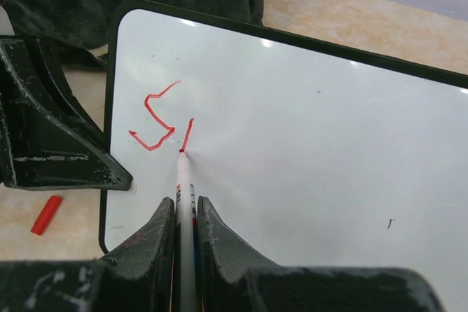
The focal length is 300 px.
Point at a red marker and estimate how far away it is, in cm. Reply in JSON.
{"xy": [51, 205], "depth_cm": 31.0}
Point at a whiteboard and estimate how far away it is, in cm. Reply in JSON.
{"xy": [340, 146], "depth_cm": 16.9}
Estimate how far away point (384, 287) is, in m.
0.033
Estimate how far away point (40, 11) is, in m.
0.300
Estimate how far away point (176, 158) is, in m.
0.204
